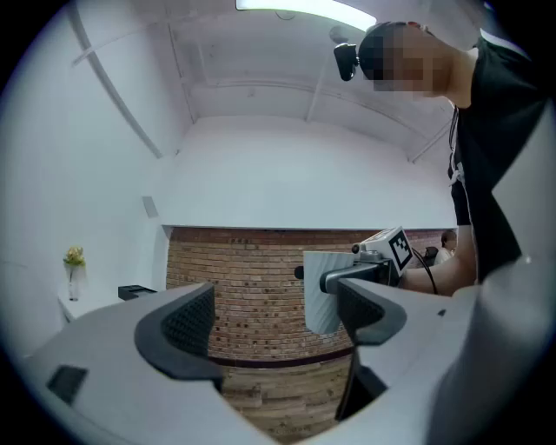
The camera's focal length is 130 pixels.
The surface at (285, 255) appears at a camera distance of 50.2 in.
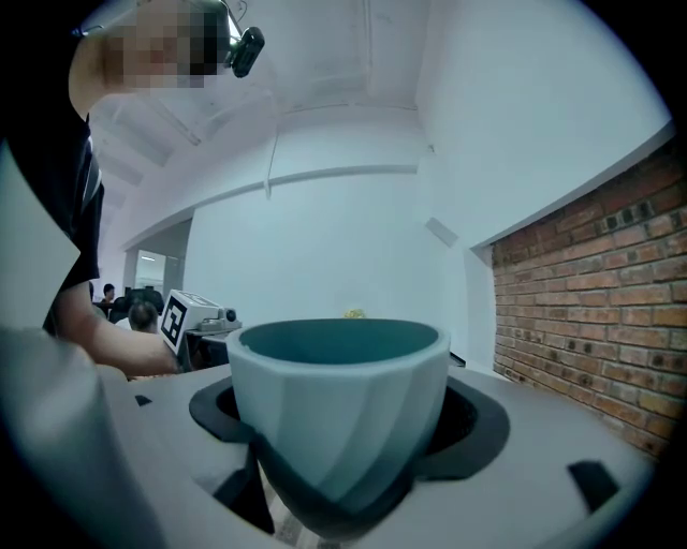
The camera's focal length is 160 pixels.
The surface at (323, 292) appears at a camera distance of 43.0 in.
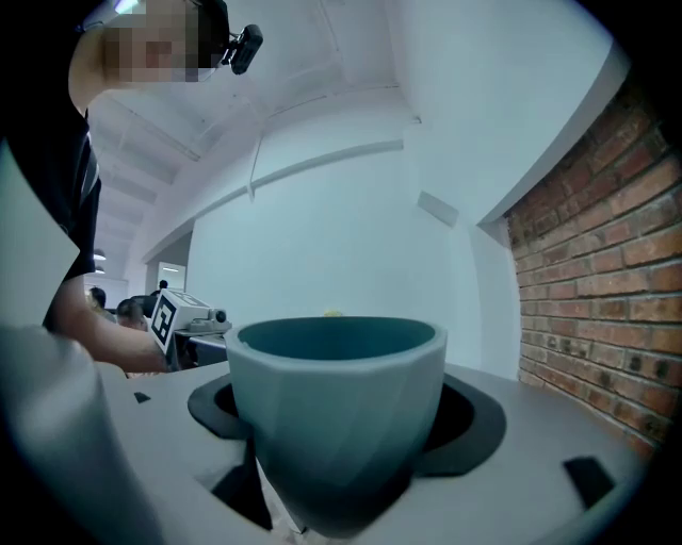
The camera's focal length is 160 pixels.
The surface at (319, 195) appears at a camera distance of 40.3 in.
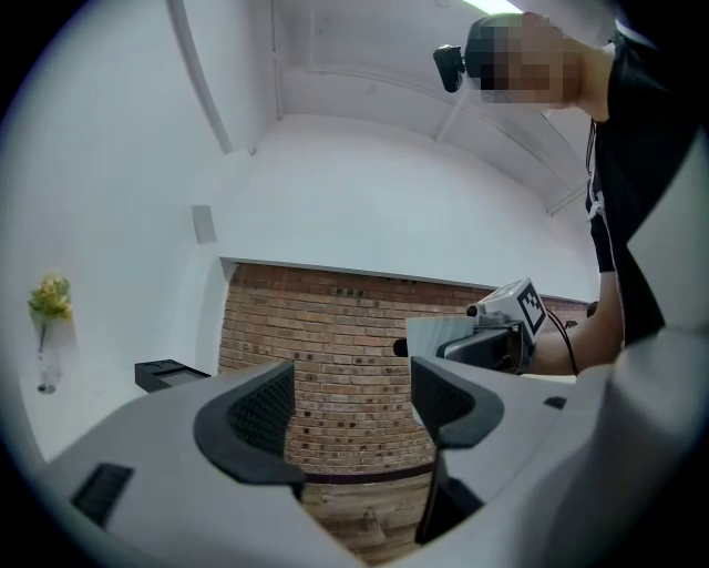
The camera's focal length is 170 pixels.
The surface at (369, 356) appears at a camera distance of 38.2 in.
